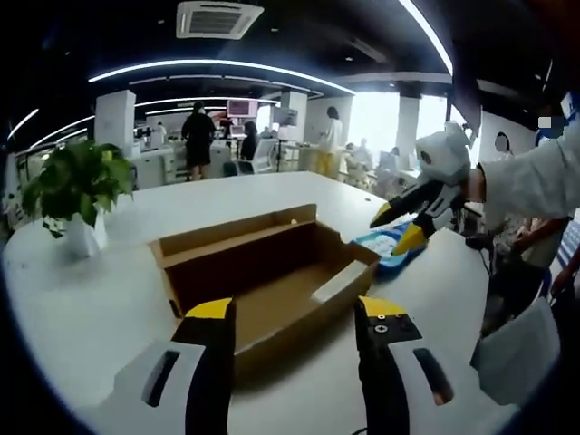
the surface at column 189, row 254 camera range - 13.4 inches
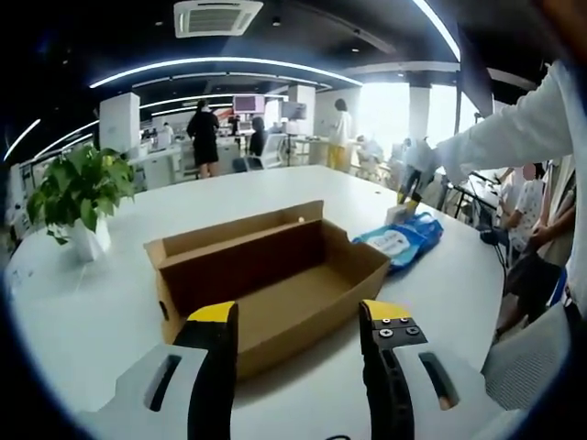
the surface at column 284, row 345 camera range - 6.6 inches
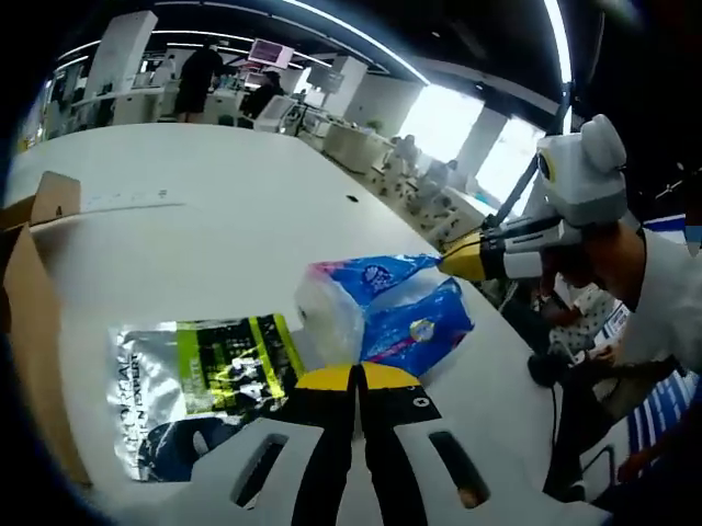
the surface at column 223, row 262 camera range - 8.1 inches
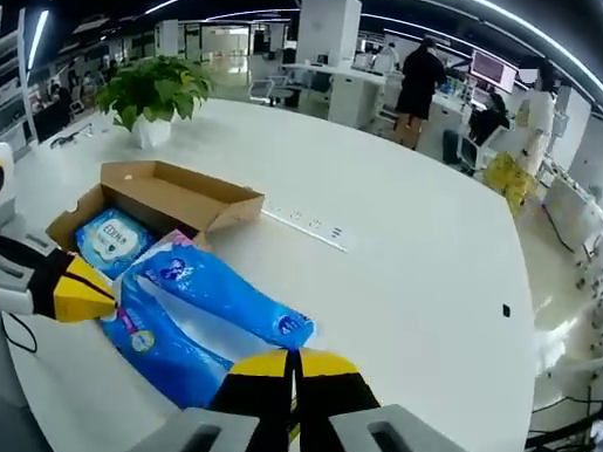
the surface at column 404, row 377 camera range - 10.0 inches
